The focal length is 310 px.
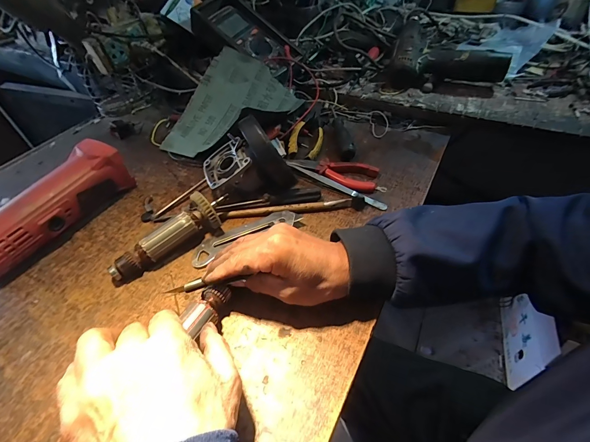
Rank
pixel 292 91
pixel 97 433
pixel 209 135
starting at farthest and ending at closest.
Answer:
1. pixel 292 91
2. pixel 209 135
3. pixel 97 433

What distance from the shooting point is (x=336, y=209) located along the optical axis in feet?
1.342

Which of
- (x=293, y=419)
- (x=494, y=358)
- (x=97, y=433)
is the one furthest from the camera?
(x=494, y=358)

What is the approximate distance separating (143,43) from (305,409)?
0.602 meters

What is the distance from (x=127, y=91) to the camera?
63.1cm

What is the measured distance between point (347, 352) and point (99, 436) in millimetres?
195

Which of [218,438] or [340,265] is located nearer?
[218,438]

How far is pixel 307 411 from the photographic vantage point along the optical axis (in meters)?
0.253

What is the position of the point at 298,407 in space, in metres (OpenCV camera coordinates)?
(0.003, 0.156, 0.256)

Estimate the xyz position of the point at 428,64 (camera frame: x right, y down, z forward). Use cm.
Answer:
(24.1, -28.3, 55.3)

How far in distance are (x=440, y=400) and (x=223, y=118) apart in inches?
22.63

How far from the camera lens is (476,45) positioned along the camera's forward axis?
63.7 cm

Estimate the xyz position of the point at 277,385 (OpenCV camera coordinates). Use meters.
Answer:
(-0.015, 0.143, 0.267)

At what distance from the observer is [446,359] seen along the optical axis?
1032 mm

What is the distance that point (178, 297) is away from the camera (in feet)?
1.064

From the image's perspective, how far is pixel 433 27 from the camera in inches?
30.06

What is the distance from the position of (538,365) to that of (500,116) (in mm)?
711

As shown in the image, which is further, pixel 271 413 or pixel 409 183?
pixel 409 183

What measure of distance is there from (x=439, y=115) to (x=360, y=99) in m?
0.141

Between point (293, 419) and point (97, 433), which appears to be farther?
point (293, 419)

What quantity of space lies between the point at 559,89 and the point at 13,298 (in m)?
0.859

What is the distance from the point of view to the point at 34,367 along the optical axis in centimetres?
27.9

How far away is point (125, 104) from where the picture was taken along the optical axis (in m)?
0.590
